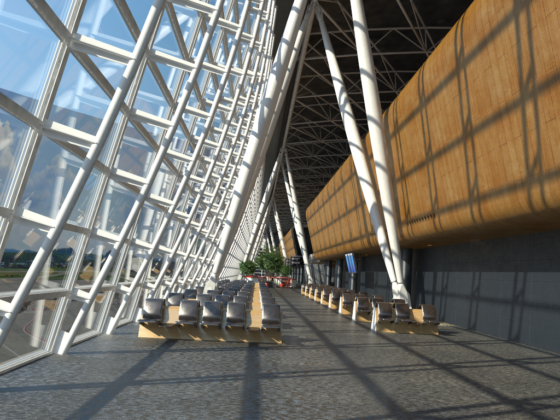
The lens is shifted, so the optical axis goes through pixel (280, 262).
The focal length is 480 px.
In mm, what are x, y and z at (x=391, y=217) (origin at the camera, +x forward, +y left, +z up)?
(18485, -4267, 1703)

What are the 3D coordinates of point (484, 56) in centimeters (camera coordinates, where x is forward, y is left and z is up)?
(1067, -452, 455)

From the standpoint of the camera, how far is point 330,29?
30.2 meters

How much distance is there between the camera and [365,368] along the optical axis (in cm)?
850

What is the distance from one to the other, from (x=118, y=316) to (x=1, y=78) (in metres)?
6.98

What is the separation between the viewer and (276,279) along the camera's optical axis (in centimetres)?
5181

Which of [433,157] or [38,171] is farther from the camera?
[433,157]

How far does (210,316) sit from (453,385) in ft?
18.2

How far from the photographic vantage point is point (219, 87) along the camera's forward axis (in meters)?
11.3

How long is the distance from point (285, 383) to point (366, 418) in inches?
70.0

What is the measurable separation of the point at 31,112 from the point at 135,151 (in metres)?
4.13

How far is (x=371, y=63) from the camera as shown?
1736 centimetres

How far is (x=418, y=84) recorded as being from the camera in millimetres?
14582

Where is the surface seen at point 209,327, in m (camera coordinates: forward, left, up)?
(11.07, 1.61, -1.49)

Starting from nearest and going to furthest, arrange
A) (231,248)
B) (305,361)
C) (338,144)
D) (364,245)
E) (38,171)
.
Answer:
(38,171) < (305,361) < (364,245) < (231,248) < (338,144)

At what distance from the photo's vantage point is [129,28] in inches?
301

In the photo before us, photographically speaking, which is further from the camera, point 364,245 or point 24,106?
point 364,245

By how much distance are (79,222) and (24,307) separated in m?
1.70

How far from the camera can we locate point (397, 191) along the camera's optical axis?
18442 mm

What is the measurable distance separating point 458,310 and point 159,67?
13.3 meters

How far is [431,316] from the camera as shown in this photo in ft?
47.6

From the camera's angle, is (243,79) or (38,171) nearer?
(38,171)

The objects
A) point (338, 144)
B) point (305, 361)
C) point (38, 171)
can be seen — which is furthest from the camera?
point (338, 144)
